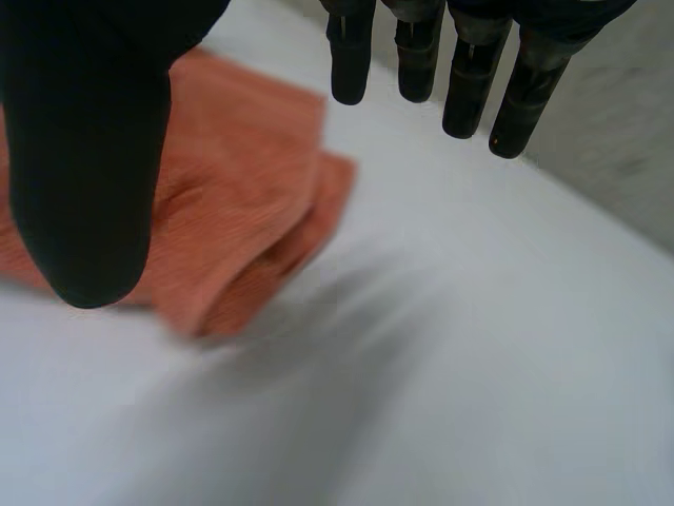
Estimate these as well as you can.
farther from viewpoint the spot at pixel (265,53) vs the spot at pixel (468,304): The spot at pixel (265,53)
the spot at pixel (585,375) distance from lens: 318 mm
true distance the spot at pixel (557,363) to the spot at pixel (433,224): 164 mm
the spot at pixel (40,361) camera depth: 186 mm
